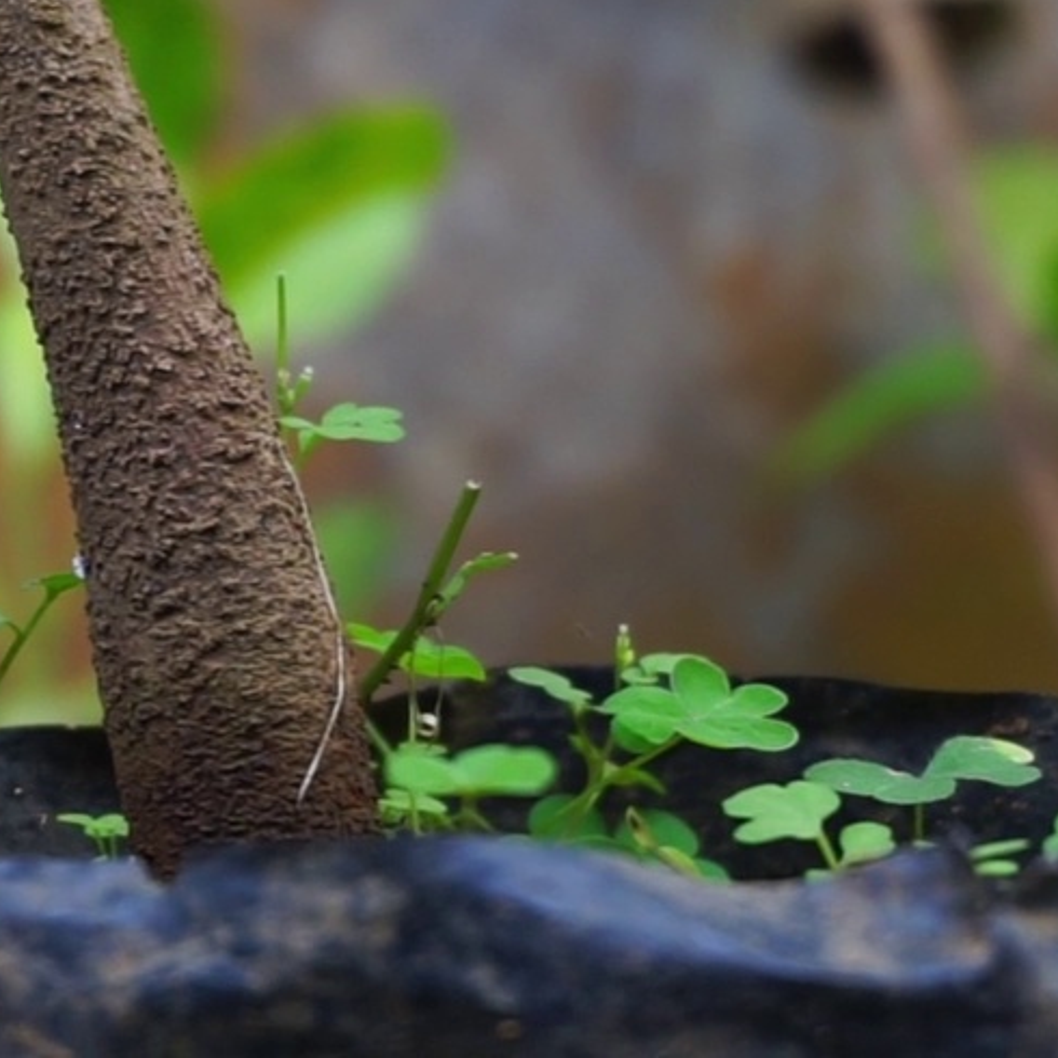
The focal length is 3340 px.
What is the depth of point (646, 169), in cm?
58.9
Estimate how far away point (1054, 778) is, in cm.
29.1
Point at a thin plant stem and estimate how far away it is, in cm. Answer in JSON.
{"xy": [1002, 348], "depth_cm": 52.8}
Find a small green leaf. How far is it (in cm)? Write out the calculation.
Location: (320, 201)
Edges: (225, 288), (441, 115)
Span in the image = √((441 − 225)² + (288 − 115)²) = 277 px
Real span ≈ 3.9 cm
Depth = focal length × real span / span in the image = 3340 × 3.9 / 277 = 47.0 cm
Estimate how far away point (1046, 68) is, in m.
0.60
